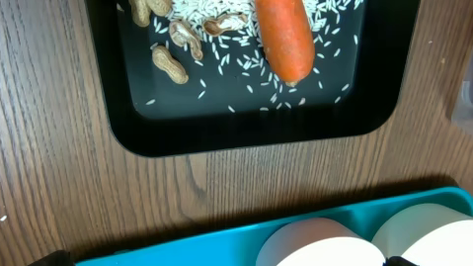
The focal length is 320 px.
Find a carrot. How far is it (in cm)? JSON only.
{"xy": [283, 22], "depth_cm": 18.6}
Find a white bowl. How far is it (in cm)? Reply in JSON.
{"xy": [446, 241], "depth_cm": 28.1}
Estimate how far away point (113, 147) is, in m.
0.233
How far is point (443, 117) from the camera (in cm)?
27.9
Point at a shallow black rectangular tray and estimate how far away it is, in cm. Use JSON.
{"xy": [187, 128], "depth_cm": 22.8}
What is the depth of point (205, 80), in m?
0.221
